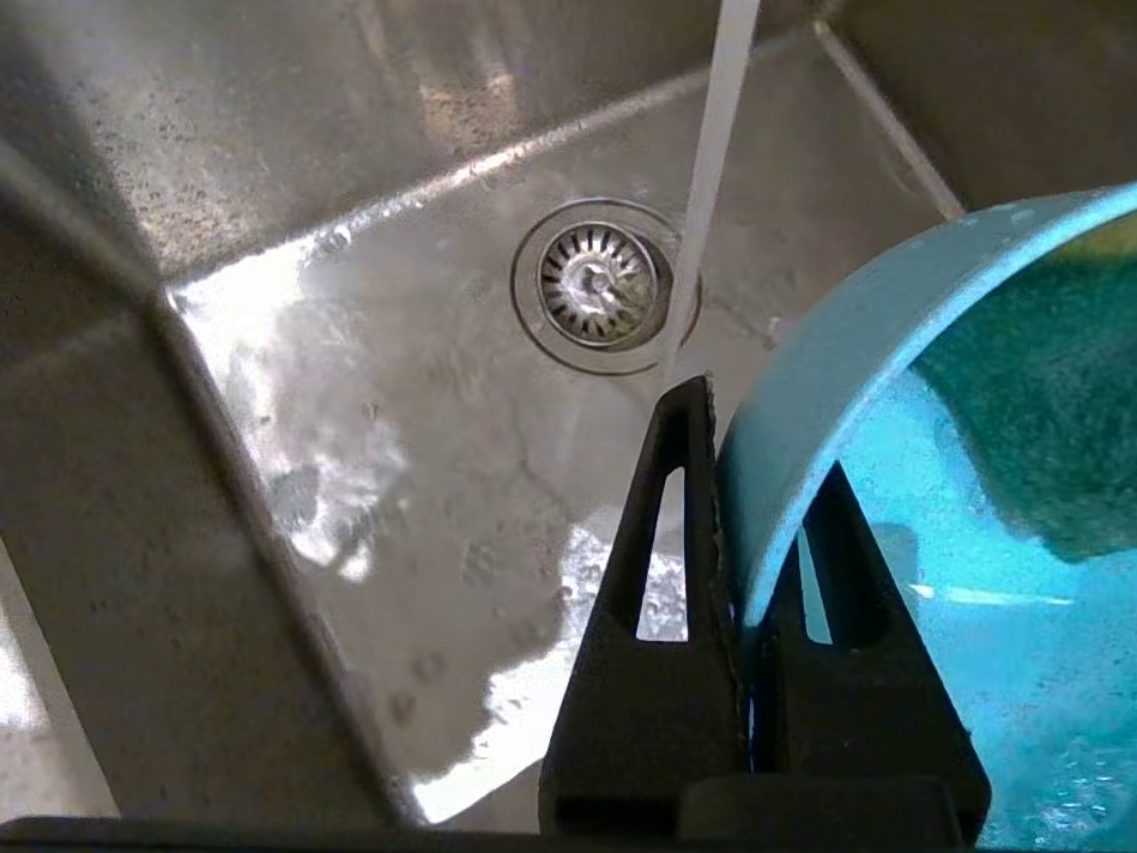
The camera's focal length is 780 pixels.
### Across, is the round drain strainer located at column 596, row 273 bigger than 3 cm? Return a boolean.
true

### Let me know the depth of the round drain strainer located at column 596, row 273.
47.1 cm

